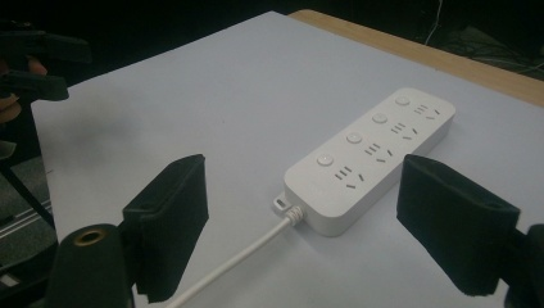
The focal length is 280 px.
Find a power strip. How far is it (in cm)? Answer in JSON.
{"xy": [340, 179], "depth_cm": 24.5}
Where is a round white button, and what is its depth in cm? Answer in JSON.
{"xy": [325, 159], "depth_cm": 26.0}
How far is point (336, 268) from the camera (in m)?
0.223
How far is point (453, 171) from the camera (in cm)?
8.2
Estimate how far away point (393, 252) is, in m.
0.228
